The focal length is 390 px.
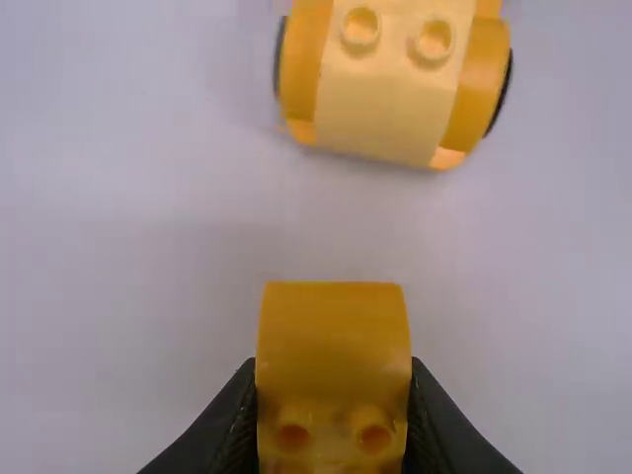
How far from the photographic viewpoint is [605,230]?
0.124 metres

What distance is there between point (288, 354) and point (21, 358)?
122 millimetres

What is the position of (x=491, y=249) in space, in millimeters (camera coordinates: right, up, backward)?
(55, -3, -127)

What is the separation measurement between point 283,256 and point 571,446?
118 millimetres

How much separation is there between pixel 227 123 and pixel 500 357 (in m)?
0.121

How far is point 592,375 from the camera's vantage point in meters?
0.129

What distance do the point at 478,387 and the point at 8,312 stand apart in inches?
6.67

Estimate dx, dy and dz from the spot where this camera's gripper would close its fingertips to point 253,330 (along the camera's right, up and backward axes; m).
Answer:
(-0.025, 0.003, -0.039)

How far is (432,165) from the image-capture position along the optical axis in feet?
0.351

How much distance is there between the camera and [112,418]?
140 millimetres

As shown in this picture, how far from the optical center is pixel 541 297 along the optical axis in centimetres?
12.7

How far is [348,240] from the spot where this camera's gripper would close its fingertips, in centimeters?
4.9

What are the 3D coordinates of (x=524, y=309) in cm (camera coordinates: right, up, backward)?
(6.7, -2.3, -12.8)

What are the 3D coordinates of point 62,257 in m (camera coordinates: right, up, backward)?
(-0.093, -0.006, -0.136)

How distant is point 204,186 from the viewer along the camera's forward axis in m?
0.130

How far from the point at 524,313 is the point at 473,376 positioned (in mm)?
28

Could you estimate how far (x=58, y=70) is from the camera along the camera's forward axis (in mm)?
129

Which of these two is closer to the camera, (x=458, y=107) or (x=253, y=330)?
(x=458, y=107)

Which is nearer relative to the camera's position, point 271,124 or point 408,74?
point 408,74

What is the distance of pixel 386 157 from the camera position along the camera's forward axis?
0.107 metres

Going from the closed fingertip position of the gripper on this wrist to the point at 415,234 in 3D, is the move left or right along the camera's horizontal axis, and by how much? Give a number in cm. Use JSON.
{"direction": "right", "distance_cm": 3.0}

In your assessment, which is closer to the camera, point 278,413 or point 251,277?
point 278,413

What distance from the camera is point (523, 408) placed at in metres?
0.131

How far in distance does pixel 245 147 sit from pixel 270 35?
0.037 m

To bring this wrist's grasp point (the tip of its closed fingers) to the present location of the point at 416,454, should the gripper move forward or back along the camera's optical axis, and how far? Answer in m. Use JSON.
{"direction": "back", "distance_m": 0.020}
